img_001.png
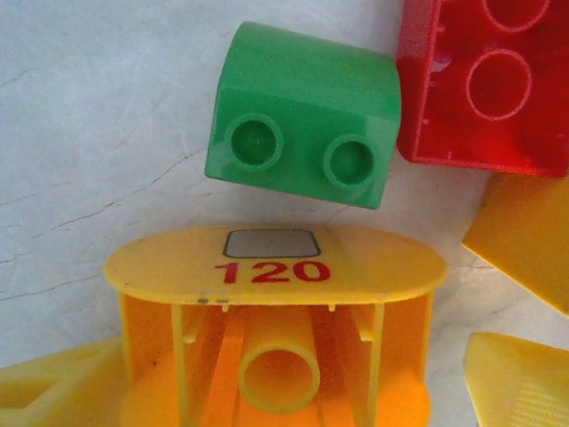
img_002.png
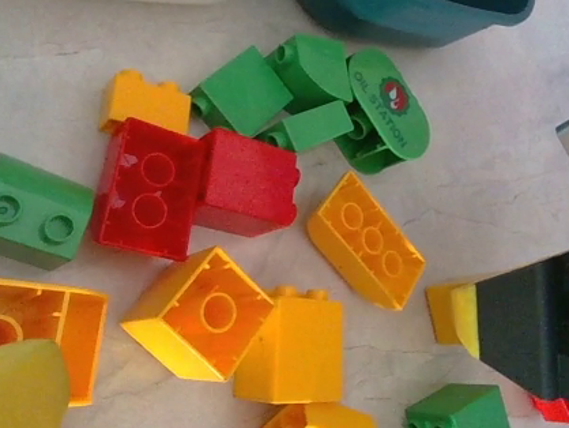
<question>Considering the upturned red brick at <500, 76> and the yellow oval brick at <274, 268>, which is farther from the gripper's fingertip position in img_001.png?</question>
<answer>the upturned red brick</answer>
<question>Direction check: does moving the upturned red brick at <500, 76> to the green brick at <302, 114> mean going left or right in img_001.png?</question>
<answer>left</answer>
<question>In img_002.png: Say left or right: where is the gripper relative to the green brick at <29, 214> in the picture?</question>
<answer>right</answer>
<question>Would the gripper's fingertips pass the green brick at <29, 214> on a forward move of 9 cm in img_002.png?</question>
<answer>yes</answer>
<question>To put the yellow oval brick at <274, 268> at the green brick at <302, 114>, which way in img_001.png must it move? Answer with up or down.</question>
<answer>up</answer>
